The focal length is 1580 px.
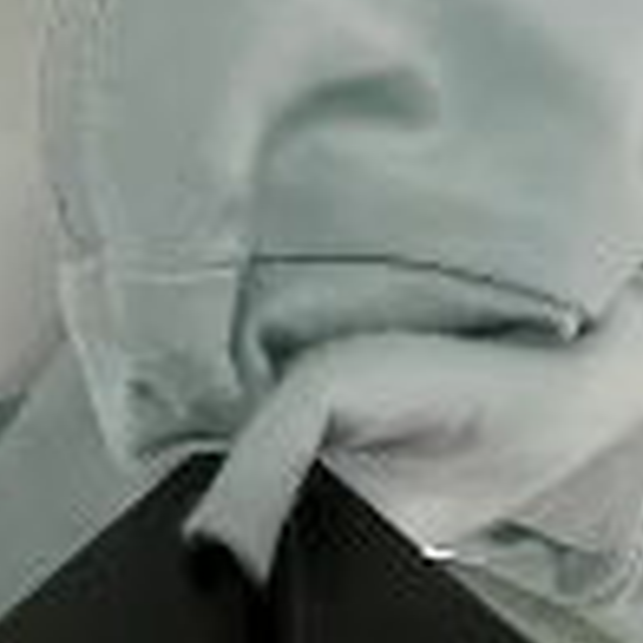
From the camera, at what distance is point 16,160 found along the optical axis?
212mm

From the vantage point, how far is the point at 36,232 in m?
0.217

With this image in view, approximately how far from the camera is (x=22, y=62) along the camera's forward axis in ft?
0.678

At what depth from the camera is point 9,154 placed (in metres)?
0.211
